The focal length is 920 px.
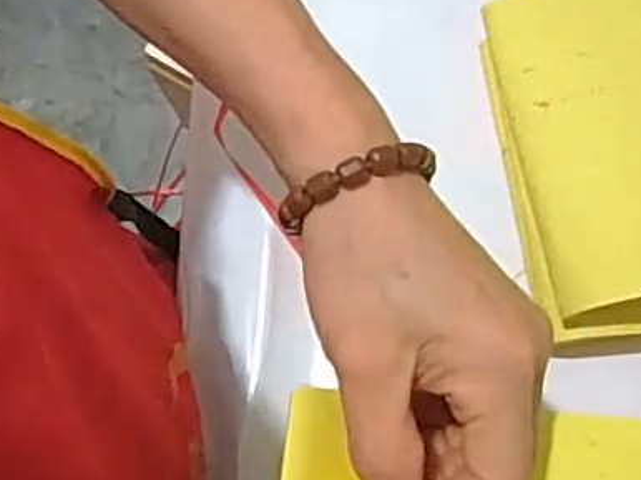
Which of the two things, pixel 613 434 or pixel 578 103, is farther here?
pixel 578 103

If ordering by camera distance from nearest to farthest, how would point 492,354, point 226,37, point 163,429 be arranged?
point 492,354 < point 226,37 < point 163,429

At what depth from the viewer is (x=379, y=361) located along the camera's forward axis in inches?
10.02

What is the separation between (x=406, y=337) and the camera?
0.833 feet

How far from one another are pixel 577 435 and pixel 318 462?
8.7 cm

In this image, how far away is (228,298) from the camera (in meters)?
0.446

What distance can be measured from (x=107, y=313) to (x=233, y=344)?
159 millimetres

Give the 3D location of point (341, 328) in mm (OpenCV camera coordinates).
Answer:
(6, 25, 260)

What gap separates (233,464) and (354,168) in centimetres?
20.7

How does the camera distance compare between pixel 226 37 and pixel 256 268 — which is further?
pixel 256 268

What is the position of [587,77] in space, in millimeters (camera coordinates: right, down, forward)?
(123, -75, 421)

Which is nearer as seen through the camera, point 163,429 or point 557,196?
point 163,429

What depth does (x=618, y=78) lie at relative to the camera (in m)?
0.418

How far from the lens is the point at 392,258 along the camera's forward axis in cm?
25.7

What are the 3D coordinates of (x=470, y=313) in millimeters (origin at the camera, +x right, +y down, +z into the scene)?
(41, 20, 253)

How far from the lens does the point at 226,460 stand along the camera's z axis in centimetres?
42.4

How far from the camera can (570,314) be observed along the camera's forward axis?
1.294ft

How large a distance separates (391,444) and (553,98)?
22.3cm

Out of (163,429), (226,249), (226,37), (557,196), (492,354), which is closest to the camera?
(492,354)

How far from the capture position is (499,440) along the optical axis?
25.2 centimetres

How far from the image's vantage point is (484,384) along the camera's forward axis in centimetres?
24.9

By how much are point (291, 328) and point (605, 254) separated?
147 millimetres

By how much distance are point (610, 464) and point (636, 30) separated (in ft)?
0.706
